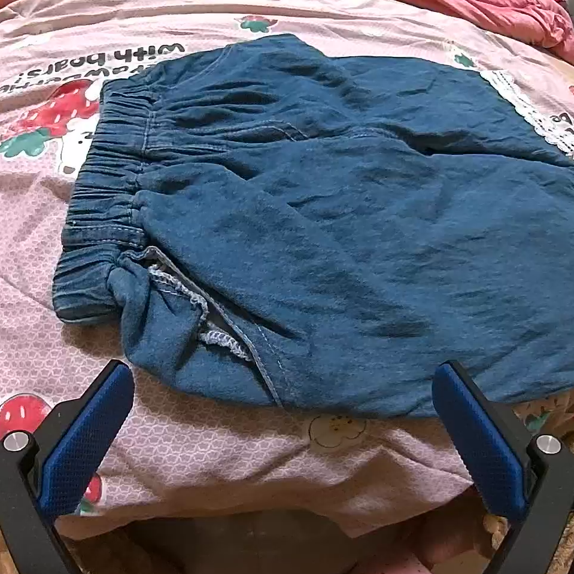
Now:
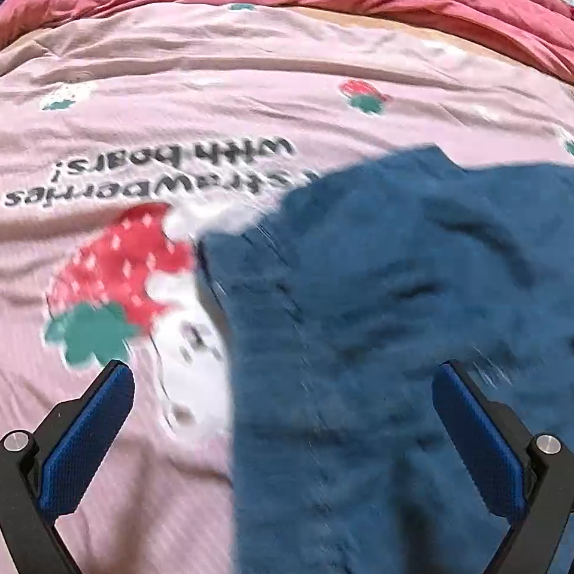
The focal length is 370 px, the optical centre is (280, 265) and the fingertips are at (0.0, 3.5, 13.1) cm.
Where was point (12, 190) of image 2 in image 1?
out of view
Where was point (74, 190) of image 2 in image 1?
[30, 83]
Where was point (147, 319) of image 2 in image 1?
[62, 132]
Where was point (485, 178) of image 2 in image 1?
[346, 61]
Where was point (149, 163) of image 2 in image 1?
[83, 65]
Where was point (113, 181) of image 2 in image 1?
[57, 76]
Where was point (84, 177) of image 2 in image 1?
[37, 77]
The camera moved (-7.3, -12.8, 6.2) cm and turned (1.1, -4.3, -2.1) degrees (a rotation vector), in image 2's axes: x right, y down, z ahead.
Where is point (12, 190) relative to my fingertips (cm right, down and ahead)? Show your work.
In image 1: out of view, so can't triangulate
Depth by eye: about 21.9 cm
Right of the camera: about -20.1 cm
Down from the camera: about -5.7 cm
Offset = (right, down, depth) - fingertips = (-20.1, -5.7, 21.9) - (0.0, 3.5, 13.1) = (-20.1, -9.2, 8.8) cm
Between the fingers? no
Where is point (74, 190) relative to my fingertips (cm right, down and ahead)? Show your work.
In image 1: (30, 83)
Lens distortion: too large to triangulate
Depth by eye: about 22.6 cm
Right of the camera: about -14.4 cm
Down from the camera: about -5.2 cm
Offset = (right, down, depth) - fingertips = (-14.4, -5.2, 22.6) - (0.0, 3.5, 13.1) = (-14.4, -8.7, 9.5) cm
Between the fingers? no
